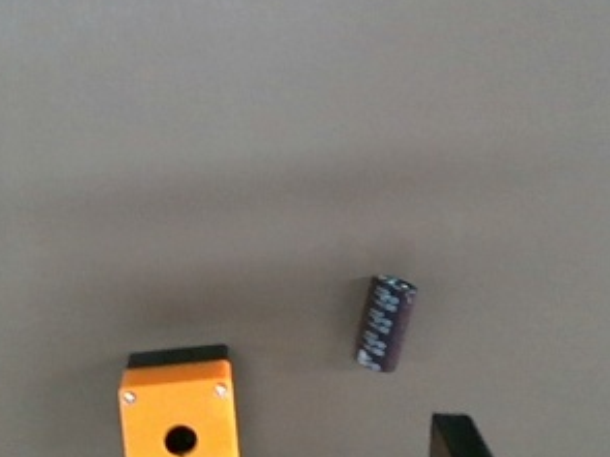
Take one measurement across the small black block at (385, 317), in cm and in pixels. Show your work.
Real size ≈ 6.6 cm
Edge pixels: (372, 371), (395, 278)
Size in pixels = √((395 - 372)² + (371 - 278)²) = 96 px
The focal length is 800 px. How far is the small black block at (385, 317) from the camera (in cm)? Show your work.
Depth = focal length × real size / size in pixels = 800 × 6.6 / 96 = 55.0 cm
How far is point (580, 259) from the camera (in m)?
0.582
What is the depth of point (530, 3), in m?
0.557
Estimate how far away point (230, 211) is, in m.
0.561
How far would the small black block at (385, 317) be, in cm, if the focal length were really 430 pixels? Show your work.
Depth = focal length × real size / size in pixels = 430 × 6.6 / 96 = 29.6 cm
